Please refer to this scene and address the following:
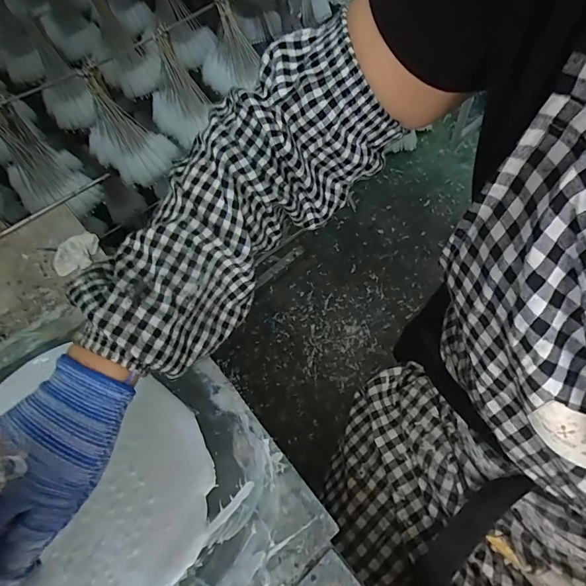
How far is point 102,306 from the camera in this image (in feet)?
0.824

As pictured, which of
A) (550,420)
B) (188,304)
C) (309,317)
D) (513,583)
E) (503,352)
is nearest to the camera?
(550,420)

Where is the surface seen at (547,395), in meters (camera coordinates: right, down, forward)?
(0.138, 0.055, 0.222)

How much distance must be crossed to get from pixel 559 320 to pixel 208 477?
11.12 inches

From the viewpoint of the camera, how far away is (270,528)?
31.9 cm

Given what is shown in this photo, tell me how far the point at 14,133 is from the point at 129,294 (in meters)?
0.536

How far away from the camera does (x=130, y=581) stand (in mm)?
302

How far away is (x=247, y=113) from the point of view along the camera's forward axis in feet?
0.993

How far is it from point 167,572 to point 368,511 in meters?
0.191

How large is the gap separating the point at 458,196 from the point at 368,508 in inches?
47.81

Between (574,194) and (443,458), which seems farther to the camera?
(443,458)

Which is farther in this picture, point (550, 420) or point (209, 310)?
point (209, 310)

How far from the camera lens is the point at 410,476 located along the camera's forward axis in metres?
0.389

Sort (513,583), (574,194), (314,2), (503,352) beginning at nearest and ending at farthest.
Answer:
(574,194)
(503,352)
(513,583)
(314,2)

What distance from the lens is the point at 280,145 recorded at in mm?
295

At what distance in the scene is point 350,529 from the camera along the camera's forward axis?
1.297ft

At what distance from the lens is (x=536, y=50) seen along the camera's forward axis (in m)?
0.183

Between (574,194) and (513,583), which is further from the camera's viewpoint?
(513,583)

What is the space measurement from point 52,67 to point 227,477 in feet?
2.980

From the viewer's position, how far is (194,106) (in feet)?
2.640

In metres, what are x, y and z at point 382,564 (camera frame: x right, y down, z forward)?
(0.083, 0.251, 0.378)

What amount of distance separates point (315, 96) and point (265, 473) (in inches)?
11.53

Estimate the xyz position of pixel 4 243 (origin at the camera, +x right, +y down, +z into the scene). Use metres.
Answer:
(-0.351, -0.060, 0.500)
